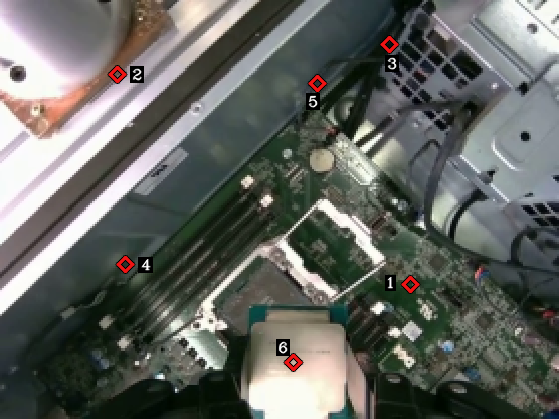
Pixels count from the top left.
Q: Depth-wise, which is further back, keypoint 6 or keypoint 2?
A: I'd go with keypoint 2.
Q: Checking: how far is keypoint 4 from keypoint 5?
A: Looks like 8 inches.
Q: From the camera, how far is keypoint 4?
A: About 10 inches from the camera.
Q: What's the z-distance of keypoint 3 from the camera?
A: Somewhere near 10 inches.
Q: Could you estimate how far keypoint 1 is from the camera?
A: Roughly 11 inches from the viewpoint.
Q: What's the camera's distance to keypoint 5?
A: About 10 inches from the camera.
